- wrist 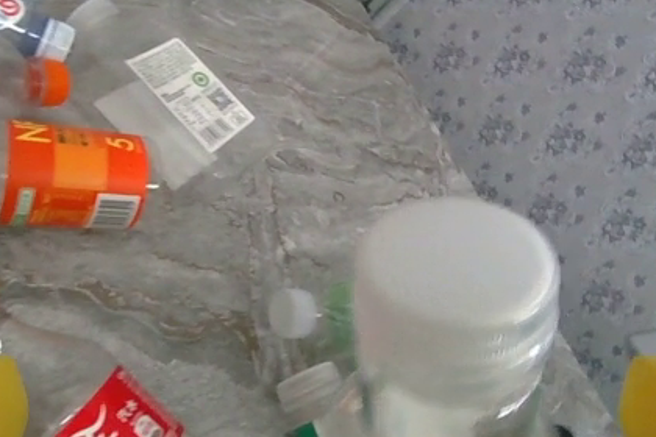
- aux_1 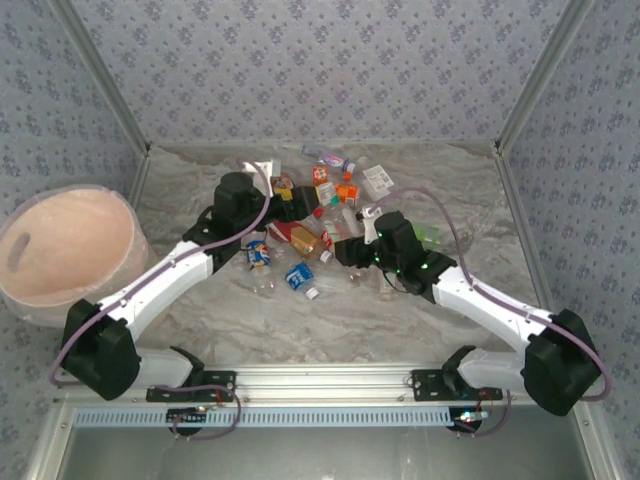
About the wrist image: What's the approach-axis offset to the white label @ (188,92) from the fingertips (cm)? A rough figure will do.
34 centimeters
